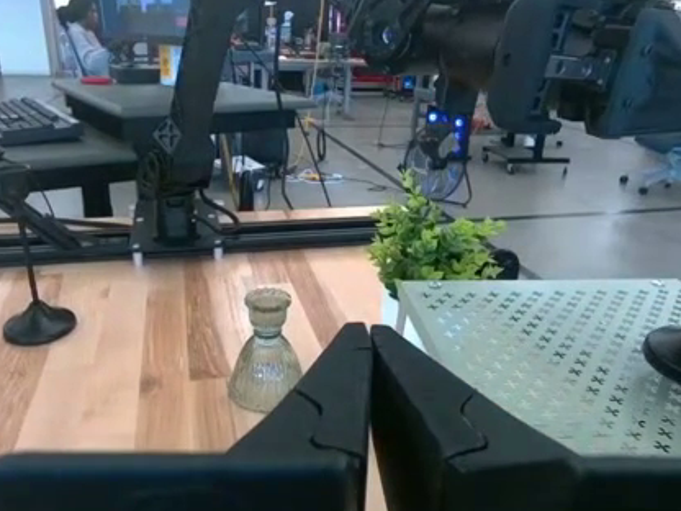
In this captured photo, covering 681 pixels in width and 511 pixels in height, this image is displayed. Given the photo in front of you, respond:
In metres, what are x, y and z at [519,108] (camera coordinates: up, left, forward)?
(0.066, -0.080, 0.241)

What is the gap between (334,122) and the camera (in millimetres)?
5663

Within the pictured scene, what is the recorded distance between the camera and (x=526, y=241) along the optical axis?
3.168 m

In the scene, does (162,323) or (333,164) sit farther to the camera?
(333,164)

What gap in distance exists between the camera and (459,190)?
13.136ft

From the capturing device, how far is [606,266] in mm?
2900

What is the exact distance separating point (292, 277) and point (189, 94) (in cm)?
25.4

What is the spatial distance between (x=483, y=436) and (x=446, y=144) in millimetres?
3976

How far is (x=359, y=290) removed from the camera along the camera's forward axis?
66.0 cm

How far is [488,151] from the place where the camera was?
4806mm

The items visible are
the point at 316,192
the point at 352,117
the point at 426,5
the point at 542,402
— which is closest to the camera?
the point at 542,402

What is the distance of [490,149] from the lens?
15.808 ft

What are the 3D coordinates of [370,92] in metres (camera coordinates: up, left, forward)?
(1.804, -0.328, 5.904)

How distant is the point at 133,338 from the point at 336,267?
289mm

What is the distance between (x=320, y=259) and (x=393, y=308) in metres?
0.256

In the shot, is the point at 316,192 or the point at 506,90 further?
the point at 316,192

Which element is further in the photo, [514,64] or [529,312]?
[529,312]

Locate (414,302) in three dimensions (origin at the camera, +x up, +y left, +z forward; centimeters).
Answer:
(-3.0, -4.8, 34.7)

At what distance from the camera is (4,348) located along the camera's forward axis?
500 mm

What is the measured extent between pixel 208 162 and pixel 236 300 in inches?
7.54

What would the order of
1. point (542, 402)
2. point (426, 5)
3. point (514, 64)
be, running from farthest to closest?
1. point (426, 5)
2. point (542, 402)
3. point (514, 64)

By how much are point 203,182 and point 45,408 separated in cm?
36.1

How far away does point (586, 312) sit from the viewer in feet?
1.148
